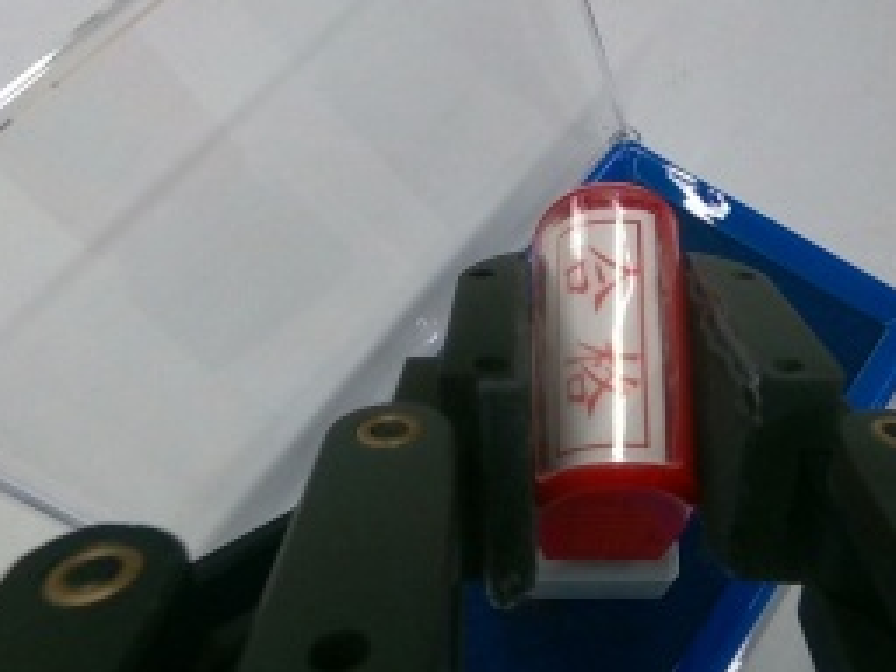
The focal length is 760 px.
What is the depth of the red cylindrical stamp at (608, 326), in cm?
10.6
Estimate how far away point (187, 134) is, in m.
0.194
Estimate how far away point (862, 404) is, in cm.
15.5
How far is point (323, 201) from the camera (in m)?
0.194
